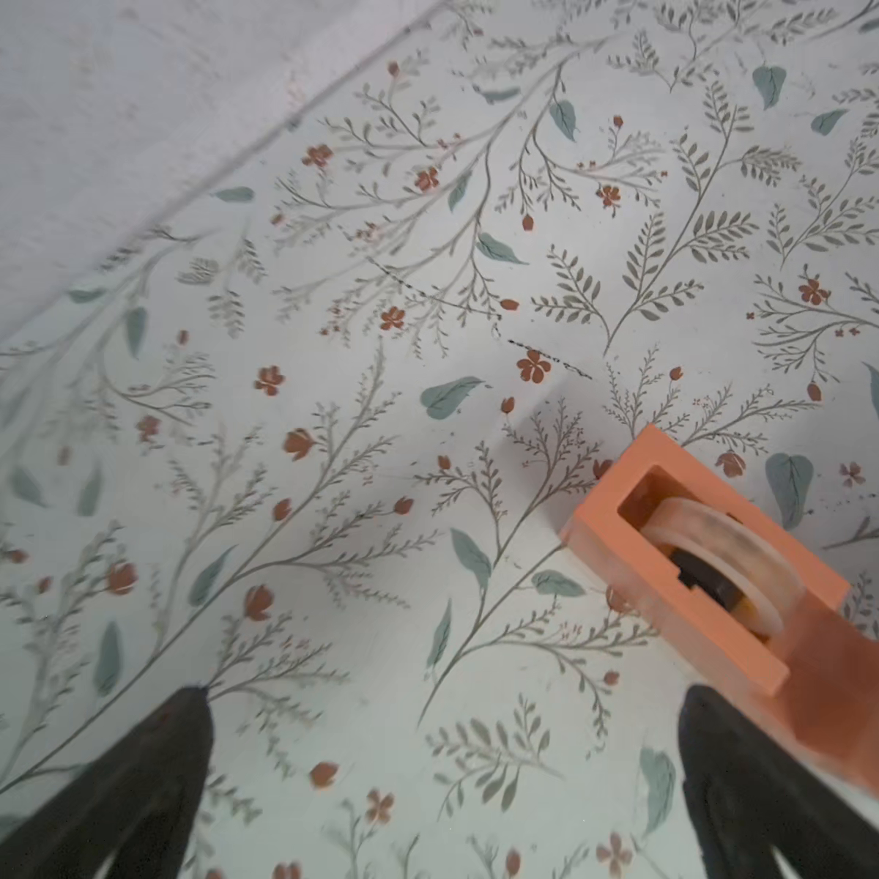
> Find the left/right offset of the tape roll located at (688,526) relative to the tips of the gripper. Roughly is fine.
right: 72 millimeters
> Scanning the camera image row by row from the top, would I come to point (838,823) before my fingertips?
no
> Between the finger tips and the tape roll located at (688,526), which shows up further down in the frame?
the finger tips
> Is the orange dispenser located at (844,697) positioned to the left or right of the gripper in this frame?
right
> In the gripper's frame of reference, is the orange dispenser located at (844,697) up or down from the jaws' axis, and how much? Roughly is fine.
down: 43 millimeters
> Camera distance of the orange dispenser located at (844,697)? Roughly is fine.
~146 millimeters
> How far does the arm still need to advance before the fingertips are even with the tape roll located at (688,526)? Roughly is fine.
~62 millimeters
